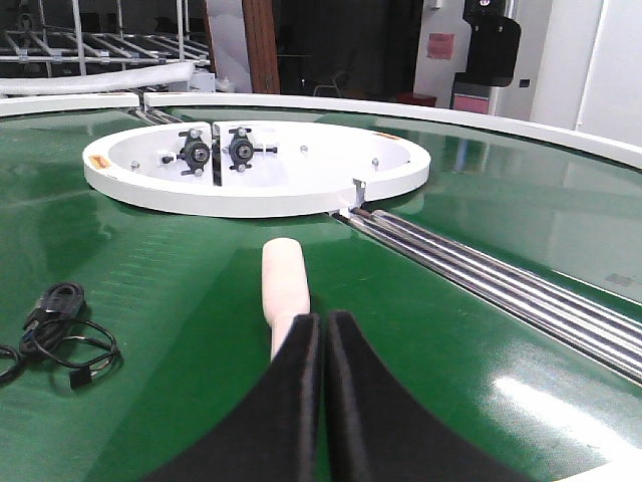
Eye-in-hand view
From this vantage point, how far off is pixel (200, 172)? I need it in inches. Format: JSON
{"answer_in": 44.9}

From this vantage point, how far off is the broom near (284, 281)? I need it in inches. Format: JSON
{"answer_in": 16.3}

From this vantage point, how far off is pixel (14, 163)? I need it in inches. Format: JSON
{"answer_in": 35.4}

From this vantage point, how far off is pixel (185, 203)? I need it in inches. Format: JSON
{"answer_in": 26.9}

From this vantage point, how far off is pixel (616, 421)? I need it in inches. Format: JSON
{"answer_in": 14.1}

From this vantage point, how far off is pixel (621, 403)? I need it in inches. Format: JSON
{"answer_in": 14.9}

